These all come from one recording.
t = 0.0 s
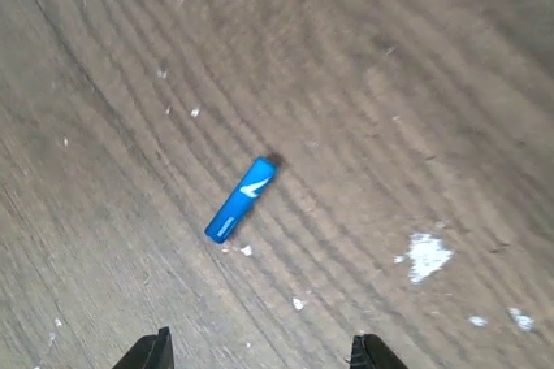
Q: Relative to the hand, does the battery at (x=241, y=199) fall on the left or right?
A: In the photo, the battery at (x=241, y=199) is found to the left of the gripper.
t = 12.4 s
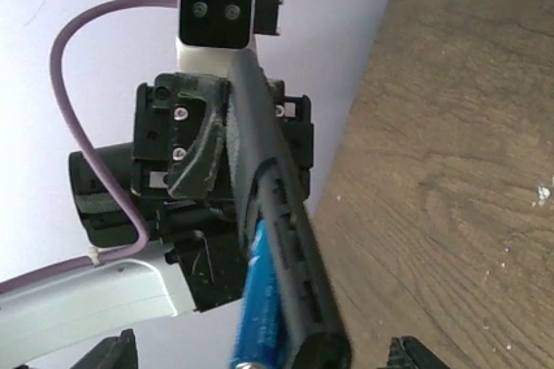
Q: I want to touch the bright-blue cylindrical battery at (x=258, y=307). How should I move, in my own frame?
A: Expressed in the hand's own frame, the displacement to the bright-blue cylindrical battery at (x=258, y=307) is 0.5 centimeters left, 1.1 centimeters up and 0.3 centimeters forward.
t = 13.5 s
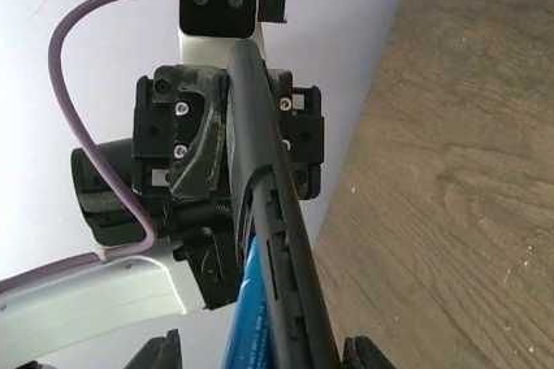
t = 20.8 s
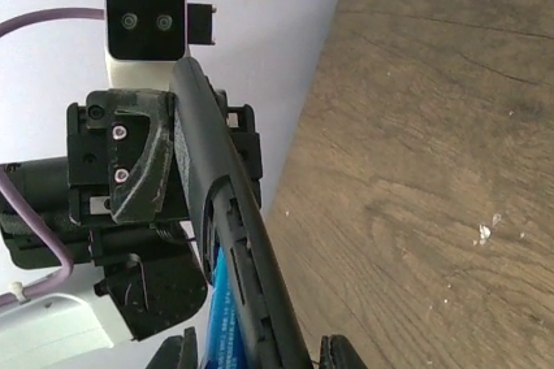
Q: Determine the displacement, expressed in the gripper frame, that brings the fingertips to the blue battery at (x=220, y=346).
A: Along the gripper's own axes, the blue battery at (x=220, y=346) is offset from the fingertips by 1.2 centimeters left, 0.4 centimeters up and 0.1 centimeters forward.
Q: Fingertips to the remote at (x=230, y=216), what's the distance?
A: Right now, the remote at (x=230, y=216) is 3.7 centimeters from the gripper tips.
